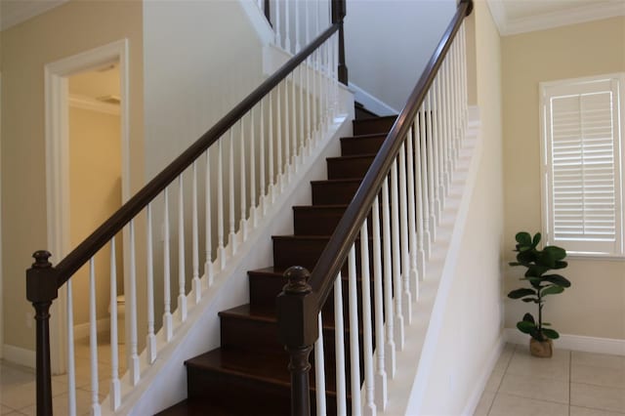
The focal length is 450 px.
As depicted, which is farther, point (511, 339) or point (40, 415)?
point (511, 339)

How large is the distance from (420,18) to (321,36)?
1.91m

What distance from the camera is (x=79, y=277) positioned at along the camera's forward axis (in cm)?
461

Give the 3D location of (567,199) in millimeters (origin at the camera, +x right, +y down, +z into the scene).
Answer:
(2092, -68, 3674)

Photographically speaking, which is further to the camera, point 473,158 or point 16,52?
point 16,52

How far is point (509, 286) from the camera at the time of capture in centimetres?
386

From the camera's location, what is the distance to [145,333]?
8.82 feet

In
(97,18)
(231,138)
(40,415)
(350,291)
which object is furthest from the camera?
(97,18)

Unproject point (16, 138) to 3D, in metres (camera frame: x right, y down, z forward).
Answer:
(-2.37, -0.56, 3.58)

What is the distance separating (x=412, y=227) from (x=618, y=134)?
264 cm

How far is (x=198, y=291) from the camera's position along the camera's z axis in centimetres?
234

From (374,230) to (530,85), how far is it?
3015 mm

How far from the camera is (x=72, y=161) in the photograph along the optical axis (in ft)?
15.3

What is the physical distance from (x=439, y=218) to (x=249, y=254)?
43.0 inches

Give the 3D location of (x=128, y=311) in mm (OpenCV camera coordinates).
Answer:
(-975, 545, 2375)

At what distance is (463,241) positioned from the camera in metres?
2.41

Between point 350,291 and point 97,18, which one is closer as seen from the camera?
point 350,291

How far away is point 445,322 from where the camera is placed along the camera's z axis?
2061 mm

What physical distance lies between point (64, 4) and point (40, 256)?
2295 millimetres

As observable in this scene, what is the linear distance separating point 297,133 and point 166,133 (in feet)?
3.41

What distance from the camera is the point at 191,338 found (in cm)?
220

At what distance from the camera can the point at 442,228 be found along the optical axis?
2.16 m

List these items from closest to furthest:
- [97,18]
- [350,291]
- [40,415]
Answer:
1. [350,291]
2. [40,415]
3. [97,18]
